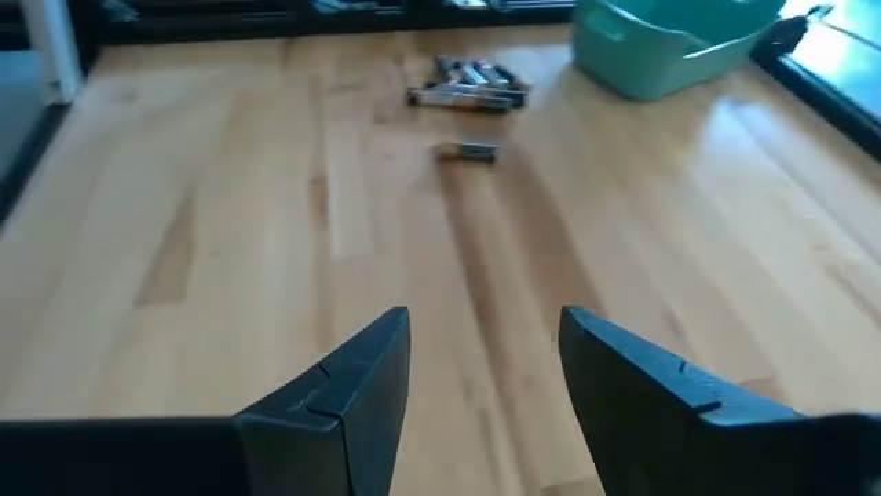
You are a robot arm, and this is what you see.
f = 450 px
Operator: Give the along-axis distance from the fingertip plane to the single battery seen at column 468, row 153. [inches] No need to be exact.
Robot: 11
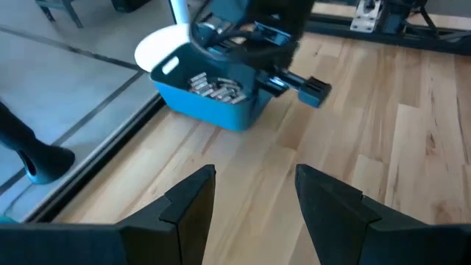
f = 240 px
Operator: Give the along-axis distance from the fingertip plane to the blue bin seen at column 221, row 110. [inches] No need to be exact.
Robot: 10
